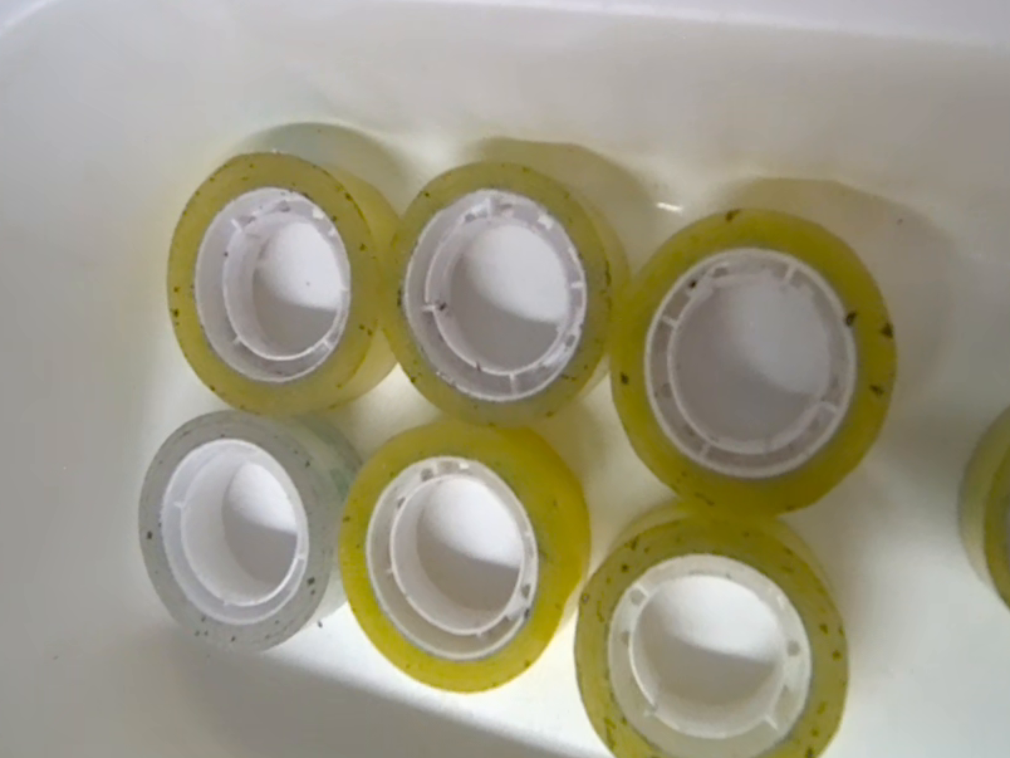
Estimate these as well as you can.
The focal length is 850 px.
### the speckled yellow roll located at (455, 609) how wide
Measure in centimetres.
Close to 4.9 centimetres.

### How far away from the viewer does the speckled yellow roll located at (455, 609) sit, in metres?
The camera is 0.176 metres from the speckled yellow roll located at (455, 609).

